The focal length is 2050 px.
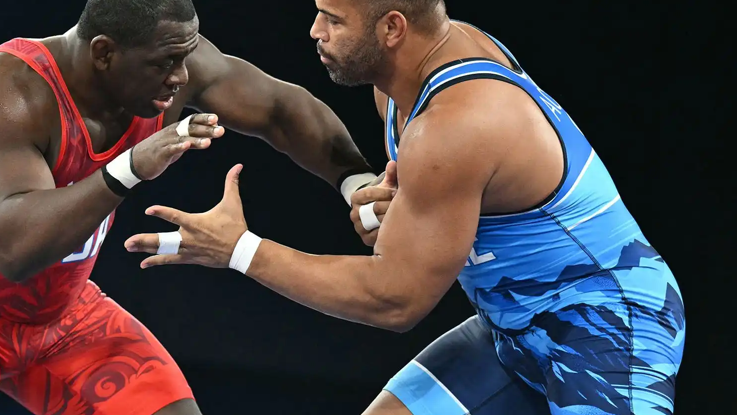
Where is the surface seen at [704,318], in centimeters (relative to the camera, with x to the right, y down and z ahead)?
(154, 51, 944)

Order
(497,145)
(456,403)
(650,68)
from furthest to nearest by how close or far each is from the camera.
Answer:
(650,68) → (456,403) → (497,145)

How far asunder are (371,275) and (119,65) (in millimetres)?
1240

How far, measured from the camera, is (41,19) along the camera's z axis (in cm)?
1007

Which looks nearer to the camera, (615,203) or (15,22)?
(615,203)

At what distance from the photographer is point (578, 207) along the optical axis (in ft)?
17.0

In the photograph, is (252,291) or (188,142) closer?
(188,142)

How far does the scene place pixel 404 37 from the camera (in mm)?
5478

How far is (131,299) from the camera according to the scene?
34.8 feet

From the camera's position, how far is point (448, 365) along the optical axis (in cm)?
593

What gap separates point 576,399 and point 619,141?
4.17 meters

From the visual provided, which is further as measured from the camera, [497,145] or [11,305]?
[11,305]

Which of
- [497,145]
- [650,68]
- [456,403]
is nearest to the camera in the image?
[497,145]

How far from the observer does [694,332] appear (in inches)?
373

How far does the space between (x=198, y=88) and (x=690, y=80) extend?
119 inches

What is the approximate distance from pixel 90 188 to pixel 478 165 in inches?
43.5

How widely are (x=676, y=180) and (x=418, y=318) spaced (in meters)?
4.28

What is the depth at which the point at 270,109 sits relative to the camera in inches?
270

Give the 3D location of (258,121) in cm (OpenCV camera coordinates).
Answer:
(-37, -29, 682)

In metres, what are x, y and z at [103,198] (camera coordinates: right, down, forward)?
(-0.69, -0.02, 5.35)

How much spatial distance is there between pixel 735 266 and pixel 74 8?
342cm

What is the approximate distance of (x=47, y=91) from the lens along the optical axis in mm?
5802

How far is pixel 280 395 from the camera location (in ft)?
33.9
